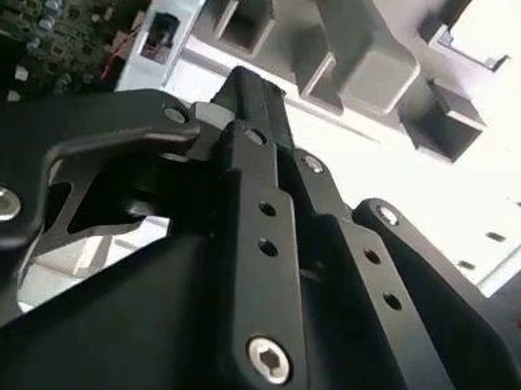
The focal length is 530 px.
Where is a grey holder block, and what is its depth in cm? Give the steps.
Position in the image: (449, 127)
Opposite edges: (428, 152), (463, 96)
Apparent size = √((463 - 428)² + (152 - 96)²) = 66 px
Physical size ≈ 4.6 cm
Depth = focal length × physical size / apparent size = 530 × 4.6 / 66 = 36.9 cm
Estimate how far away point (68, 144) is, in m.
0.089
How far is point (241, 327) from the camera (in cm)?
6.5
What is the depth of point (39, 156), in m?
0.083
